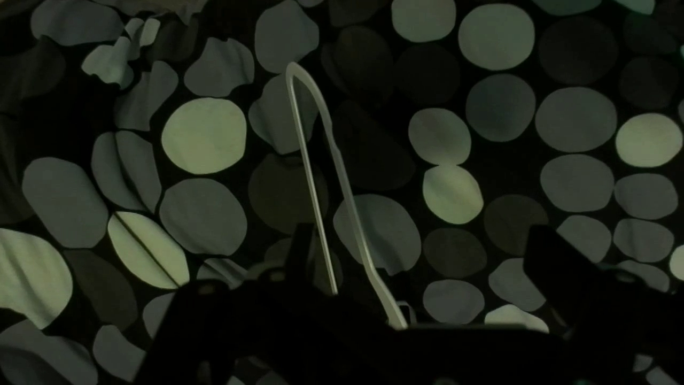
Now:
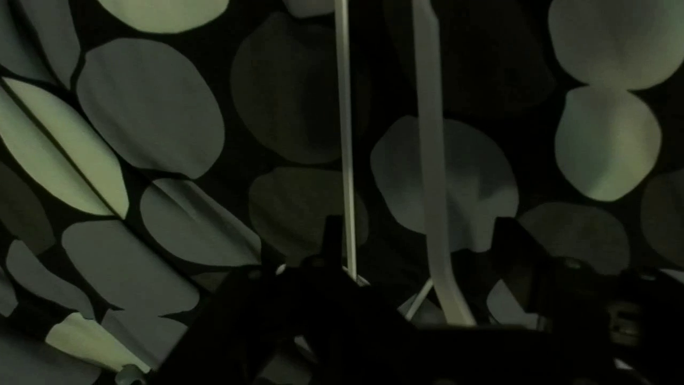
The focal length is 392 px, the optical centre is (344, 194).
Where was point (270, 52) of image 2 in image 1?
[269, 174]
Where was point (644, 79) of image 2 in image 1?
[460, 158]
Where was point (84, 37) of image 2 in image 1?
[164, 182]
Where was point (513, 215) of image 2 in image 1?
[420, 242]
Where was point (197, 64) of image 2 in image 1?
[229, 187]
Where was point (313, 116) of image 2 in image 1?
[296, 205]
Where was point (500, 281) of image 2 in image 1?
[430, 286]
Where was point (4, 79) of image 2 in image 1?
[117, 212]
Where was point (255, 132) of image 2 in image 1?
[264, 220]
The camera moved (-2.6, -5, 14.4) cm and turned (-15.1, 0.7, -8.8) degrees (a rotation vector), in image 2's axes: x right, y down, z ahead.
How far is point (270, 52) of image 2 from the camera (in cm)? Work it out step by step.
Same point in image 1: (269, 174)
Lens distortion: small
Corrected for the turn = (269, 174) rotated by (15.1, -0.7, 8.8) degrees = (272, 54)
Shift in x = 272 − 270 = 2 px, too small to triangulate
Depth by eye ≈ 20.1 cm
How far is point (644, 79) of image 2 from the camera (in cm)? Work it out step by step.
Same point in image 1: (460, 158)
Lens distortion: small
Corrected for the turn = (460, 158) rotated by (15.1, -0.7, 8.8) degrees = (474, 69)
Shift in x = 474 − 644 = -170 px
Pixels from centre = 474 − 344 = 130 px
Depth = (focal length × move right − pixels from centre × move ahead) ÷ shift = (392 × (-2.6) − 130 × 14.4) ÷ (-170) = (-1019.2 − 1872) ÷ (-170) = -2891.2 ÷ (-170) = 17.0 cm
